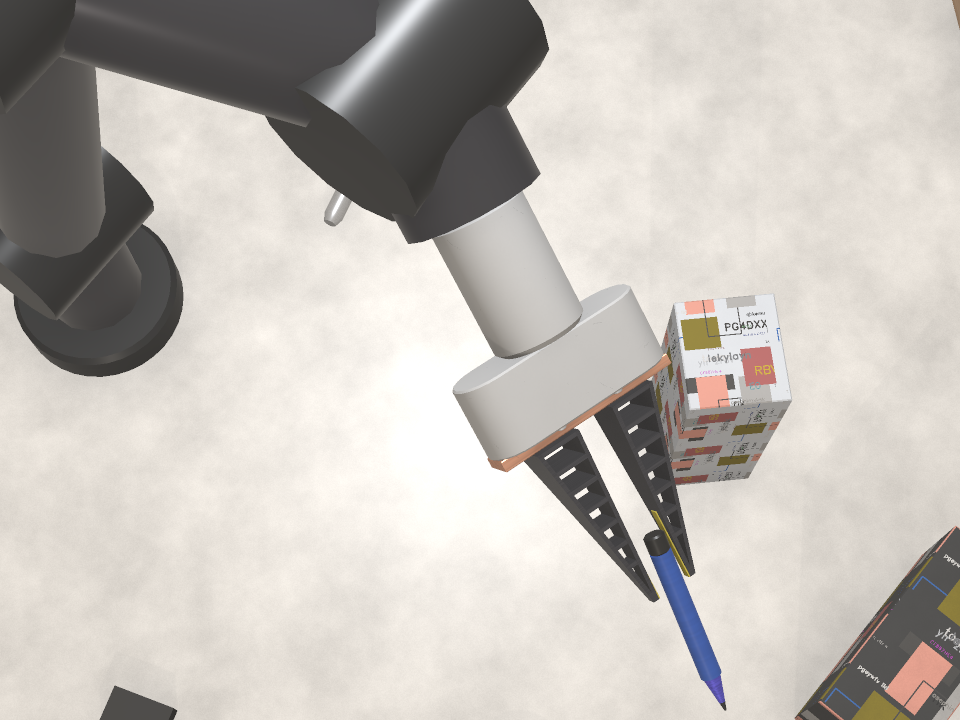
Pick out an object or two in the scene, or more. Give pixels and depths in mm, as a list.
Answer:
- box [721, 386]: 1022 mm
- marker [685, 612]: 819 mm

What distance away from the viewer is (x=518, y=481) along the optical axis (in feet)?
3.934

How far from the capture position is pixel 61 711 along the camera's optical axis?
1.147m

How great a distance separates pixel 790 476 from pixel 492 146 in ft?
1.790

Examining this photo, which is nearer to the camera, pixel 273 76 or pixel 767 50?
pixel 273 76

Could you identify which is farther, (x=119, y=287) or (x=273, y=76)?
(x=119, y=287)

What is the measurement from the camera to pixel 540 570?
3.862 ft

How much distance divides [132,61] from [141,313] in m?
0.542

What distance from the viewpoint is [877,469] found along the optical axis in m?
1.200

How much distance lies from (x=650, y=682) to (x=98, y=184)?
0.512 m

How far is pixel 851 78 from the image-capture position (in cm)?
130.6

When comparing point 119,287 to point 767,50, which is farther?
point 767,50

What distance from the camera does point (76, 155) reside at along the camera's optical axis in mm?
873

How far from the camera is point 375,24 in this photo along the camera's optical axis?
71.0 cm

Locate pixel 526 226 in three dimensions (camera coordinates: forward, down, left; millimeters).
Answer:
(757, -62, -22)

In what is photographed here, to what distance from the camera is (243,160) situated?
4.222 ft

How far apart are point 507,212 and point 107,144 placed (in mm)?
632

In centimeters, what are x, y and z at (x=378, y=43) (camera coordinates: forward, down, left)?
(70.7, -13.7, 4.4)
